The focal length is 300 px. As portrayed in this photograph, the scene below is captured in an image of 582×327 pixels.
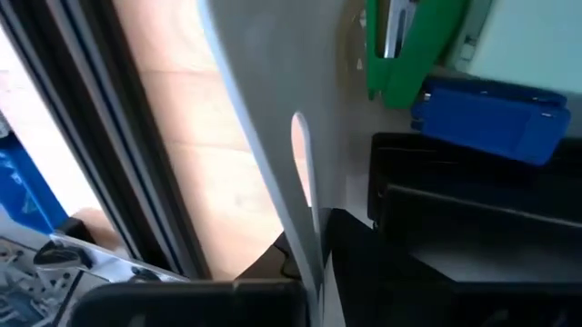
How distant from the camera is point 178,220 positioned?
249 mm

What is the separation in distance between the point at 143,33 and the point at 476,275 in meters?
0.203

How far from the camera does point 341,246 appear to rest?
0.084 meters

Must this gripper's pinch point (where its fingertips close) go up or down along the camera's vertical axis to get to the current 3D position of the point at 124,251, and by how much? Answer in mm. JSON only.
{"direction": "down", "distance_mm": 71}

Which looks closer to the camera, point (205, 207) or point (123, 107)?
point (123, 107)

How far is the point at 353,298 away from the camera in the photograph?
0.077 metres

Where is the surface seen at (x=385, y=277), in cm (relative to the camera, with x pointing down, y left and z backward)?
(2.3, -1.9, -6.0)

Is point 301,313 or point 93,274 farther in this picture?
point 93,274

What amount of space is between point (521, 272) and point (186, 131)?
191mm

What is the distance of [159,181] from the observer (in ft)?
0.737

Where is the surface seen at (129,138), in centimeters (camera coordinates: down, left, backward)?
(-2.0, 11.3, -20.3)

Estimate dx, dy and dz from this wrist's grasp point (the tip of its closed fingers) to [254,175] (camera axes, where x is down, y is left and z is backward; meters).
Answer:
(-0.013, 0.036, -0.087)

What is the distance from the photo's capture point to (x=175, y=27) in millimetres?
157

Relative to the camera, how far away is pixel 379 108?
0.436ft

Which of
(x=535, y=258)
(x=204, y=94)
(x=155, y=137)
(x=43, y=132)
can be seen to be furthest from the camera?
(x=43, y=132)

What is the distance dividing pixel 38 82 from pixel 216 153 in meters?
0.145

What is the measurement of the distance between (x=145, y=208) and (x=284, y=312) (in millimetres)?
240

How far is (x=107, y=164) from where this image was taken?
24.1 centimetres

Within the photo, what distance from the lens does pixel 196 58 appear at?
6.40 inches

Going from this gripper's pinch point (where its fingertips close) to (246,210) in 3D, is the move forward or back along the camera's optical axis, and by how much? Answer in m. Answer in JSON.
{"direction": "forward", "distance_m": 0.112}

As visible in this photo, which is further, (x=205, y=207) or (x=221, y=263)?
(x=221, y=263)

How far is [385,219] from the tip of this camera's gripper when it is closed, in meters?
0.026

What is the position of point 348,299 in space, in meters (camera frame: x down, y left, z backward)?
(0.036, -0.015, -0.081)

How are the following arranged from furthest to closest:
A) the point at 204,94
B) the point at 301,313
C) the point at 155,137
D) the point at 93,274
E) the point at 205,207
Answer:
the point at 93,274 > the point at 205,207 > the point at 155,137 > the point at 204,94 > the point at 301,313

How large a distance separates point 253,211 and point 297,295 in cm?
18.5

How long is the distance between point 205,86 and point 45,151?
0.231 m

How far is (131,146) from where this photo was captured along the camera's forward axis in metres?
0.207
